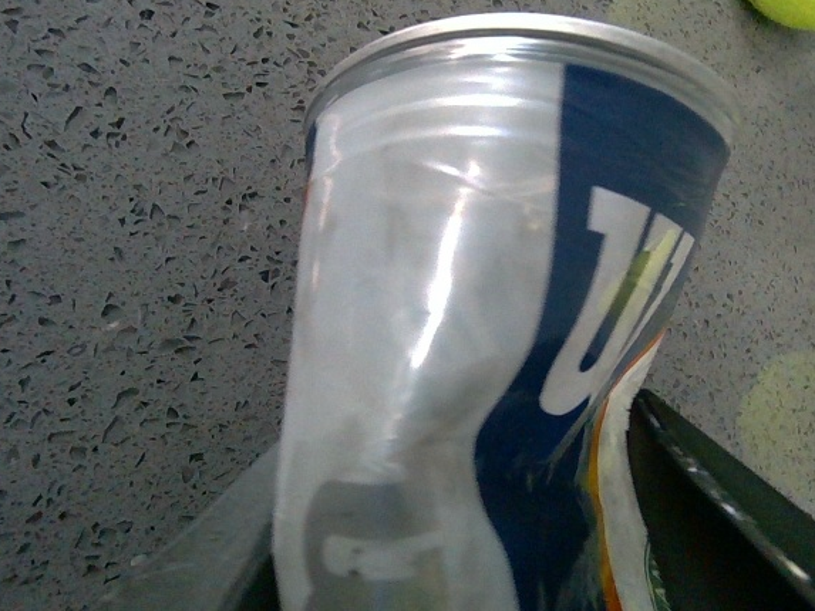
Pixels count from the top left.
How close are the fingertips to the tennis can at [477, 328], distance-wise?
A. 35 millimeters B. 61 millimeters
A
